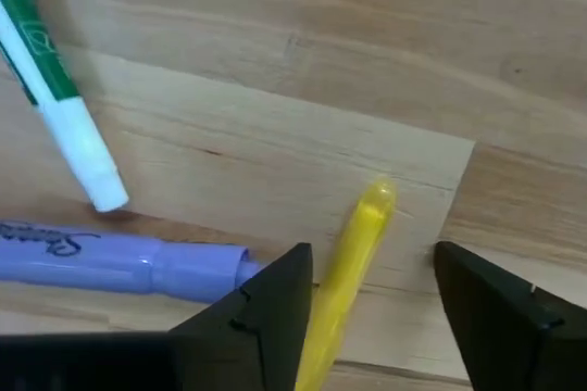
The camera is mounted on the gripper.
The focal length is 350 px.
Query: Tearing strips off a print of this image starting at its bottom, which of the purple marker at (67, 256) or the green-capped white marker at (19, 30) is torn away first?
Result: the purple marker
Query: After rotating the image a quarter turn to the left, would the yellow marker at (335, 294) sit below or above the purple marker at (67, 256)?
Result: above
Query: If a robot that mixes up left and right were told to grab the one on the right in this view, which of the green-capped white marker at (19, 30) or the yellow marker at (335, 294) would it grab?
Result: the green-capped white marker
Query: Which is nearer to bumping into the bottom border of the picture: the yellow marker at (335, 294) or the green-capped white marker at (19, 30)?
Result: the yellow marker
